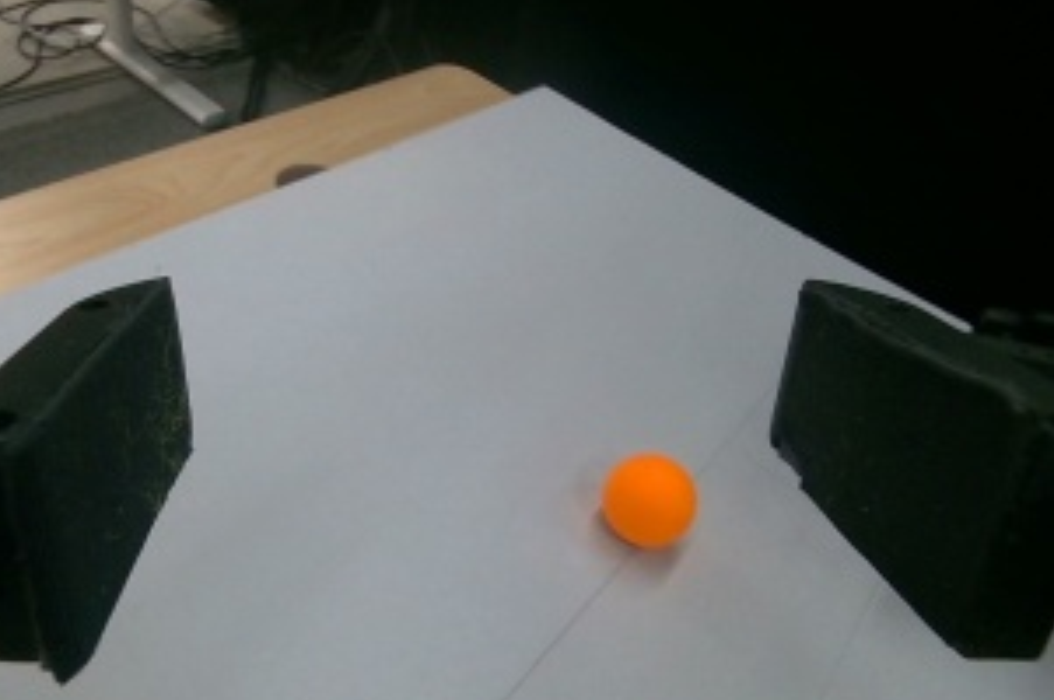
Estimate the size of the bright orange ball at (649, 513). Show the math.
Physical span ≈ 4.0 cm
Edge pixels: (649, 453), (649, 547)
Span in pixels = 547 - 453 = 94 px
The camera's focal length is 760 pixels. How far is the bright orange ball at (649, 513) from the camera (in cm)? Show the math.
Distance from the camera = focal length * physical span / span in pixels = 760 * 4.0 / 94 = 32.3 cm
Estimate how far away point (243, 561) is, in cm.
29.8
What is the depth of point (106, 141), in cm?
169.4
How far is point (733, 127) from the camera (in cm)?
125.7
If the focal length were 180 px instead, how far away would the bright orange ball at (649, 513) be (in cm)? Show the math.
Distance from the camera = focal length * physical span / span in pixels = 180 * 4.0 / 94 = 7.7 cm
